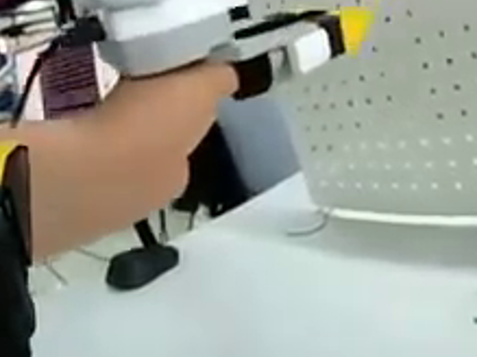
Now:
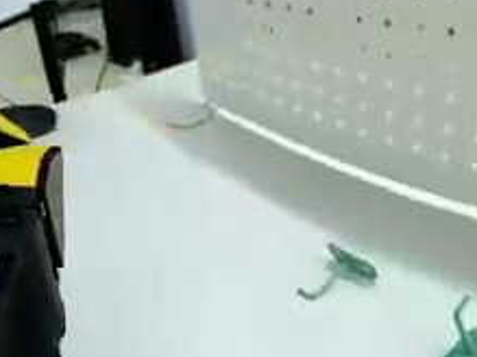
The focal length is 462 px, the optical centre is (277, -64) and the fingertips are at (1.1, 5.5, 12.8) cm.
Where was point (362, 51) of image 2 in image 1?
[440, 118]
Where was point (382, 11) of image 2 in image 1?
[450, 80]
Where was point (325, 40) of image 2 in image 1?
[407, 118]
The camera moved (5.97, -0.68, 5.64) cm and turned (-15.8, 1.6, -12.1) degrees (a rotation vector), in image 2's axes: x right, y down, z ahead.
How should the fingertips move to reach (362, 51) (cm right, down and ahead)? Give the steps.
In image 1: (440, 118)
Lens distortion: too large to triangulate
Depth ≈ 35.0 cm
Right of the camera ≈ 6.7 cm
Down from the camera ≈ 9.0 cm
From the fingertips = (right, down, depth) - fingertips = (6.7, 9.0, 35.0) - (1.1, 5.5, 12.8) = (5.6, 3.5, 22.2) cm
Between the fingers? no
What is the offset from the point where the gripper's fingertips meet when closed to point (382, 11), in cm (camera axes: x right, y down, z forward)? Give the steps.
In image 1: (450, 80)
Lens distortion: too large to triangulate
Depth ≈ 33.1 cm
Right of the camera ≈ 7.7 cm
Down from the camera ≈ 5.6 cm
From the fingertips = (right, down, depth) - fingertips = (7.7, 5.6, 33.1) - (1.1, 5.5, 12.8) = (6.6, 0.1, 20.3) cm
Between the fingers? no
